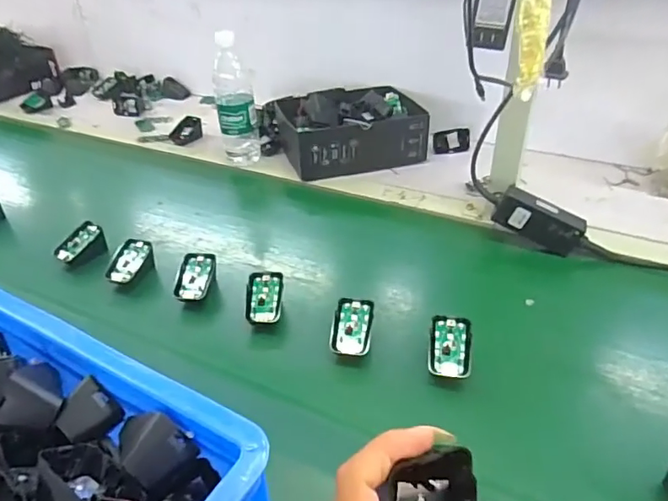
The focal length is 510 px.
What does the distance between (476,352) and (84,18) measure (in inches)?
51.74

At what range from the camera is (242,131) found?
908 millimetres

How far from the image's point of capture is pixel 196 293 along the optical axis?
643mm

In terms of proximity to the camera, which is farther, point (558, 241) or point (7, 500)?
point (558, 241)

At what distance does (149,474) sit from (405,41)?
0.941 metres

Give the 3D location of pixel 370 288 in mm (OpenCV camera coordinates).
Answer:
(69, 73, 962)

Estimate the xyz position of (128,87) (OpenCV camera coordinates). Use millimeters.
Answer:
(-524, -417, 1298)

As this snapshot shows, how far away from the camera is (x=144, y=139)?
107.8 cm

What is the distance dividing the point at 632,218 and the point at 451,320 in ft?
1.296

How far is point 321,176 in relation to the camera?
2.917ft

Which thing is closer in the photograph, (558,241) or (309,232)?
(558,241)

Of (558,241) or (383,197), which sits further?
(383,197)

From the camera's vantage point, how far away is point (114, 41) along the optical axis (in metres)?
1.375

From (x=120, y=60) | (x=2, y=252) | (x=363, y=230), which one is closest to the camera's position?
(x=2, y=252)

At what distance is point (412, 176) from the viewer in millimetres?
891

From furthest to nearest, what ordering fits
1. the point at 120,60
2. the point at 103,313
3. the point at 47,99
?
the point at 120,60 > the point at 47,99 > the point at 103,313

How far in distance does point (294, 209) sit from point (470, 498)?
0.802 meters

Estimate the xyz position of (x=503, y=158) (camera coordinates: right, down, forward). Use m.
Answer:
(0.232, -0.127, 0.699)

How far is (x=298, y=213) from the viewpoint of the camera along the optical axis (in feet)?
3.274

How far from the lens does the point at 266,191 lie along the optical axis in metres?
1.002

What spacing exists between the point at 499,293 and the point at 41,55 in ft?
4.303

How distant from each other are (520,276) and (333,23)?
0.677 meters

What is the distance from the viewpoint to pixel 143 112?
1198mm
